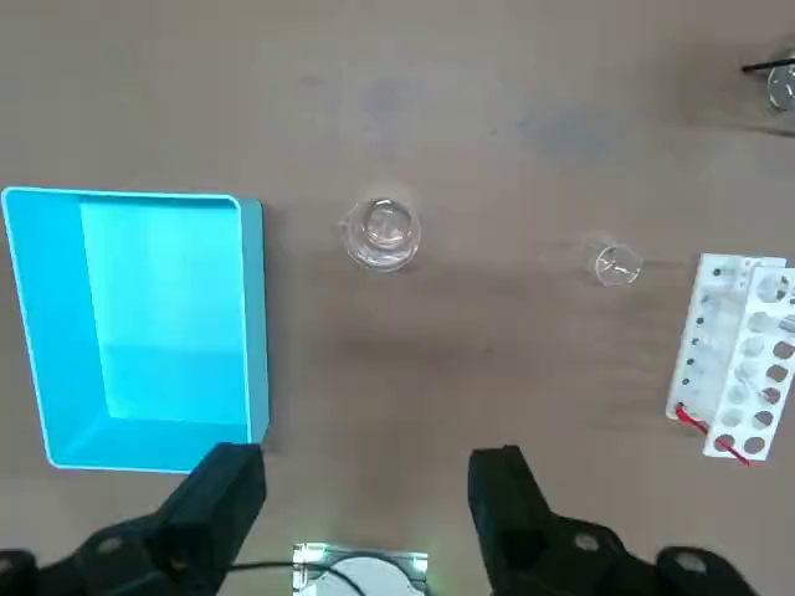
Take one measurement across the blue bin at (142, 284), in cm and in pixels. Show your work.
Actual size ~ 33.8 cm
Opposite edges: (131, 192), (141, 469)
Size in pixels = sqrt((141 - 131)**2 + (469 - 192)**2) = 277 px
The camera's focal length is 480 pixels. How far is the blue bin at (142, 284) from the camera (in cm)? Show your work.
Depth = focal length * actual size / size in pixels = 480 * 33.8 / 277 = 58.6 cm
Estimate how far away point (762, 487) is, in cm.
66.5
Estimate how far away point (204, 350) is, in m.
0.633
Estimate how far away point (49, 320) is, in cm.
55.3
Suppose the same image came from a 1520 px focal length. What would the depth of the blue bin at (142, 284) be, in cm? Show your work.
Depth = focal length * actual size / size in pixels = 1520 * 33.8 / 277 = 185.5 cm
